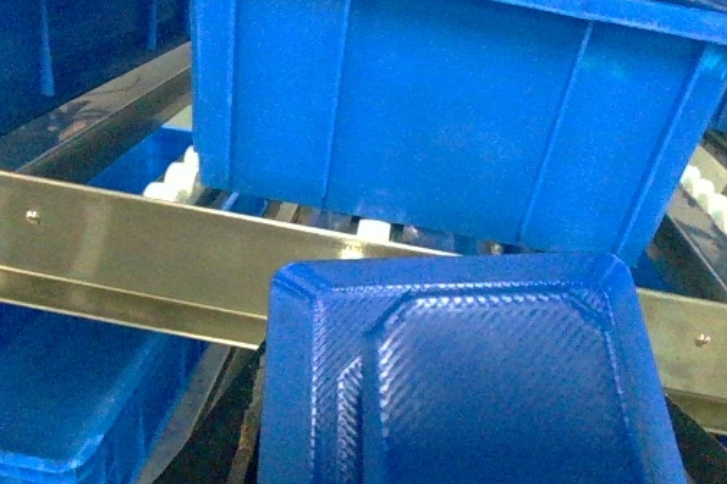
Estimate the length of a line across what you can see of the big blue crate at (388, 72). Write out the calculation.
True size ≈ 30.7 cm
Edge pixels: (194, 36), (702, 130)
Size in the image = √((702 - 194)² + (130 - 36)²) = 517 px
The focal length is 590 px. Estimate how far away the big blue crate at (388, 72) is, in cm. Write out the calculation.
Depth = focal length × true size / size in the image = 590 × 30.7 / 517 = 35.0 cm
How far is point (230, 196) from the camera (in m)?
0.409
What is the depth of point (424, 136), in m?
0.360
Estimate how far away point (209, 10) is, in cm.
33.7
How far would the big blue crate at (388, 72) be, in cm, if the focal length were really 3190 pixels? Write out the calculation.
Depth = focal length × true size / size in the image = 3190 × 30.7 / 517 = 189.4 cm
